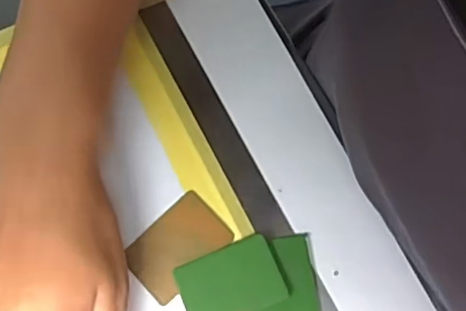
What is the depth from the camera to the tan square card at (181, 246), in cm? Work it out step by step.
Edges: (140, 282), (214, 211)
True span across the view ≈ 5.4 cm
Span in pixels = √((214 - 140)² + (282 - 211)²) = 103 px
Focal length ≈ 580 px
Depth = focal length × true span / span in pixels = 580 × 5.4 / 103 = 30.4 cm
